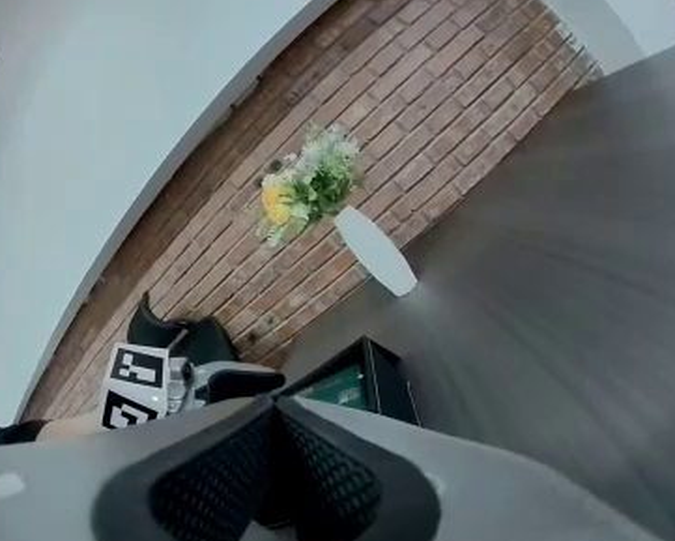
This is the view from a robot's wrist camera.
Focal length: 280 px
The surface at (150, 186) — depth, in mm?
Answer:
672 mm
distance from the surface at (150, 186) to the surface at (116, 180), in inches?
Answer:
4.7 in
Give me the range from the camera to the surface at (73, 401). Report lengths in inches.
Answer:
41.4 in
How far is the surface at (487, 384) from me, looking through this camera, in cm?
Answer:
24.9 cm
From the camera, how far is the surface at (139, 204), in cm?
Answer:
69.6 cm
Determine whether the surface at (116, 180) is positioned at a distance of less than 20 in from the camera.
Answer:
No
